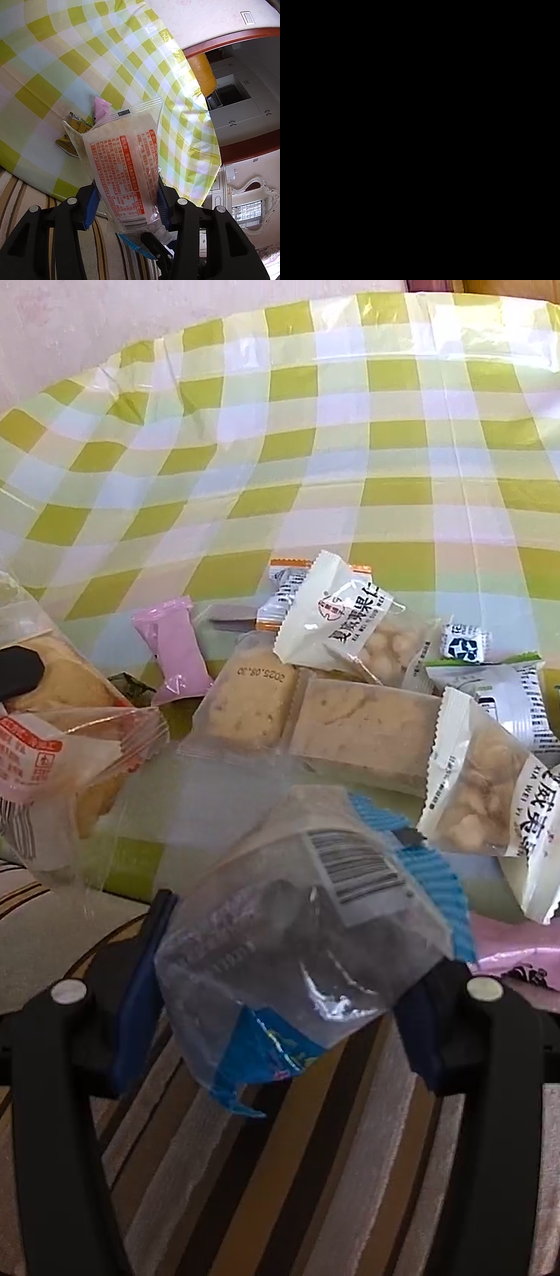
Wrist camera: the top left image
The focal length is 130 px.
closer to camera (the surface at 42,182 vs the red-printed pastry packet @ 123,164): The red-printed pastry packet @ 123,164
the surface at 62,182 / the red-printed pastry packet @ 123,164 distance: 11cm
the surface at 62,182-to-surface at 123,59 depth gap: 20cm
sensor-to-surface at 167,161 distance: 41cm
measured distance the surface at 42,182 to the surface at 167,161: 35cm
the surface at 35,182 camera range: 12cm
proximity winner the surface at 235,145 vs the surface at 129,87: The surface at 129,87
